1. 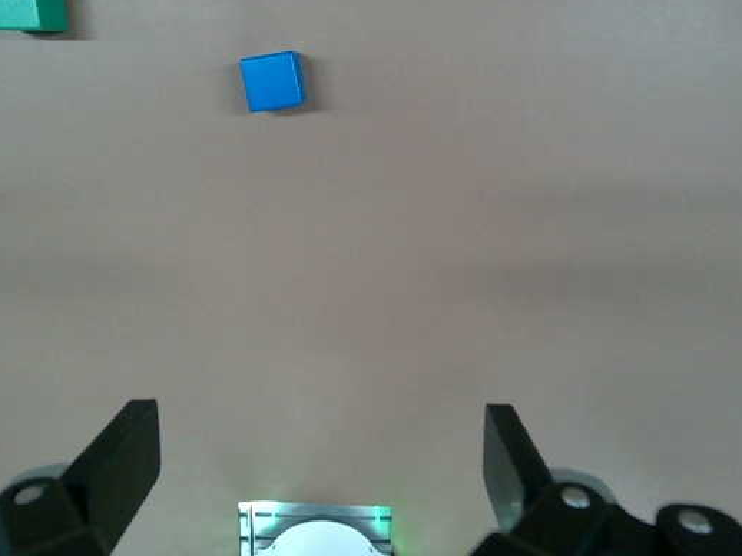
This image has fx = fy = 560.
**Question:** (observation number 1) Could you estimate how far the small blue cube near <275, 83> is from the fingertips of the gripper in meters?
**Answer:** 0.400 metres

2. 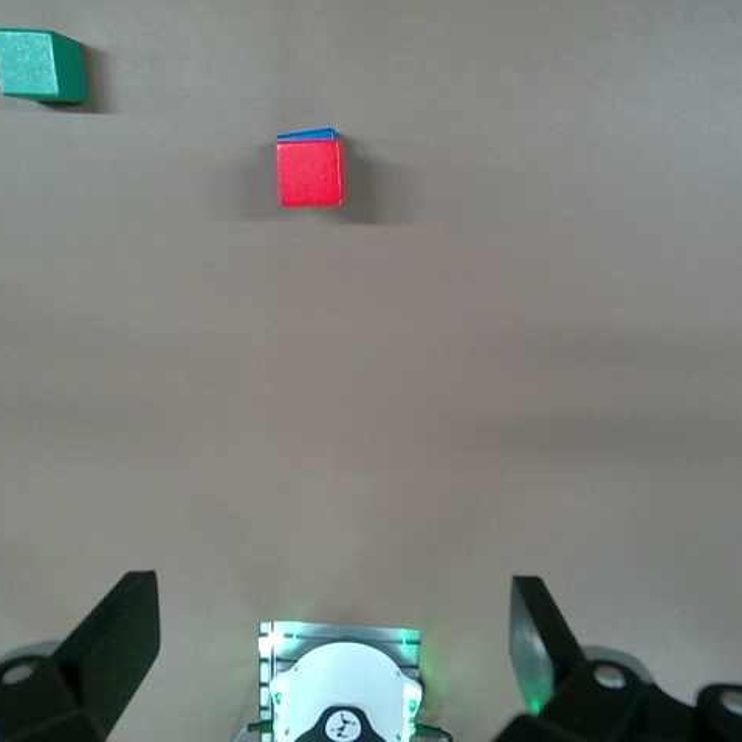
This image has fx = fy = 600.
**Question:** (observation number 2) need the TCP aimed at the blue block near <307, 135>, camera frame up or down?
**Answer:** Up

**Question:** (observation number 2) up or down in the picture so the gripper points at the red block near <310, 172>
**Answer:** Up

